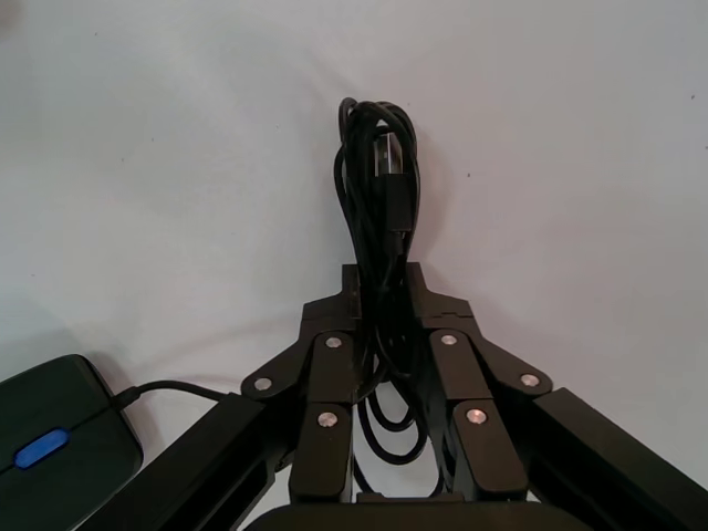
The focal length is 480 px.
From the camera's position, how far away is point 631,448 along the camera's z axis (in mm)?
85

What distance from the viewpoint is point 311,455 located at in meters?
0.084

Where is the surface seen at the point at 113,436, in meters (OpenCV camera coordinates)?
(-0.091, 0.065, 0.180)

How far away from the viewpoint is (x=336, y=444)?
0.286ft

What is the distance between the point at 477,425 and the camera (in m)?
0.090

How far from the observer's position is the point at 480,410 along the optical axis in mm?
94

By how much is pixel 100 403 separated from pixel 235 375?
1.99 inches

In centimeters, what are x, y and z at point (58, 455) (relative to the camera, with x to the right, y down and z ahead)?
(-10.9, 7.0, 17.6)

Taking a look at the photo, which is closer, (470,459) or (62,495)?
(470,459)

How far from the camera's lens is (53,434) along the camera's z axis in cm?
17.7

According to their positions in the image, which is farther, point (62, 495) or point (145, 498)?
point (62, 495)

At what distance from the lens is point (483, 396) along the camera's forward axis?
0.098m

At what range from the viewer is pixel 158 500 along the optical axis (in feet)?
0.251

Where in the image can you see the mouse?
(8,454)

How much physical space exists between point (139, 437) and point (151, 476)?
0.137 m

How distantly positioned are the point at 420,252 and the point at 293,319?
0.059 m

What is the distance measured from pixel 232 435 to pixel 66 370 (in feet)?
0.413
